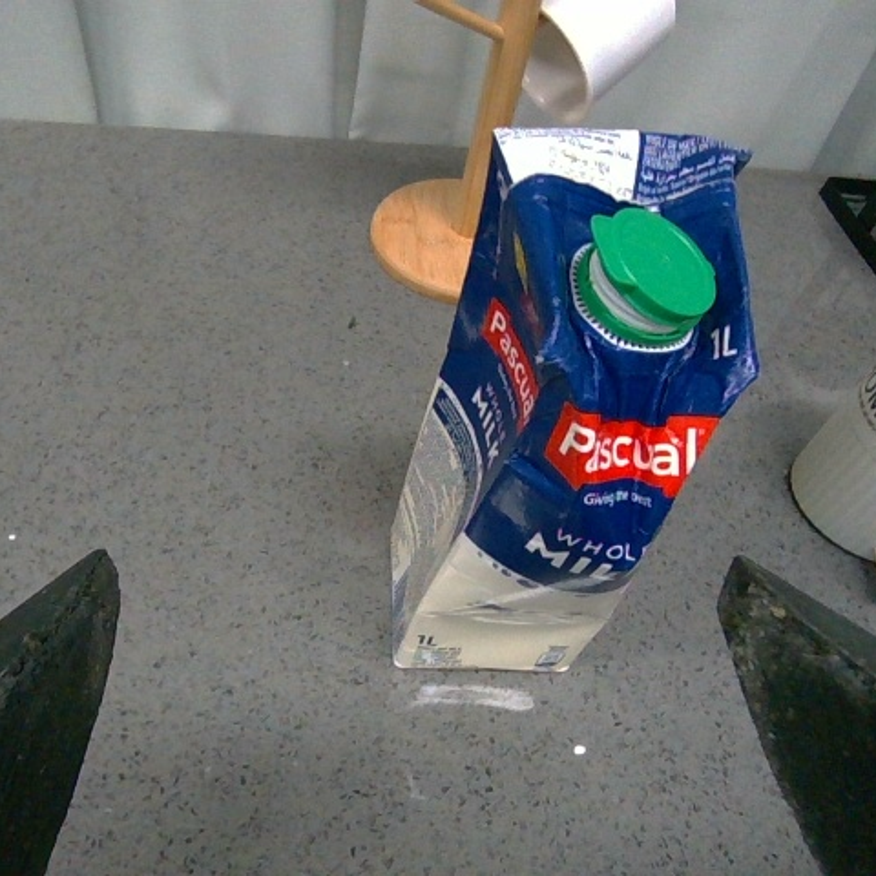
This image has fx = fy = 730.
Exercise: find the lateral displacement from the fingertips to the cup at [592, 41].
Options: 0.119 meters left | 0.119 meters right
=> 0.119 meters right
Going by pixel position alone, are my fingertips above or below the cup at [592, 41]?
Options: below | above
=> below
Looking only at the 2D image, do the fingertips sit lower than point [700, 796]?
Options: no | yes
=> no
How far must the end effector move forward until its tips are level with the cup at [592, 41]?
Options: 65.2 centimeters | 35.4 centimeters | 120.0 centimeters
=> 35.4 centimeters
